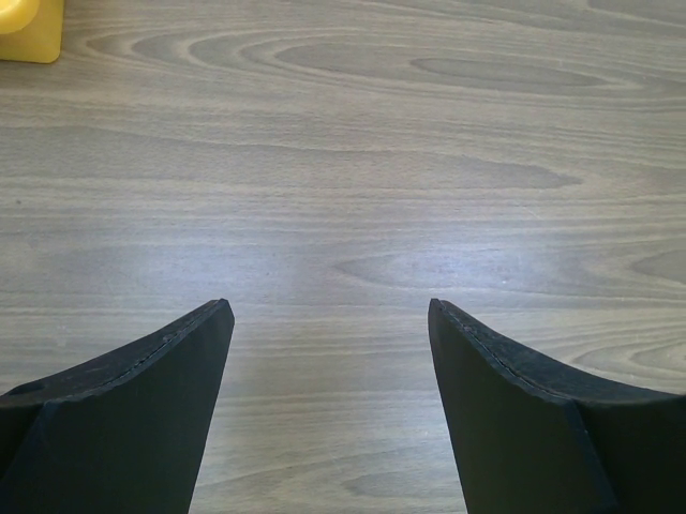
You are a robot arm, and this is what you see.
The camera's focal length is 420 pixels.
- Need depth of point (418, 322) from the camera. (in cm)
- It's about 27.6 centimetres away.
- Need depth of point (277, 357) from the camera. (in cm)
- It's about 26.0 centimetres away.
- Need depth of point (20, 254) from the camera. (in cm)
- It's about 24.6 centimetres away.
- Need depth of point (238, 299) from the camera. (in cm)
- It's about 26.1 centimetres away.
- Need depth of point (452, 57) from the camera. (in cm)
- It's about 30.3 centimetres away.
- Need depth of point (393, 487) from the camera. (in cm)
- It's about 26.1 centimetres away.
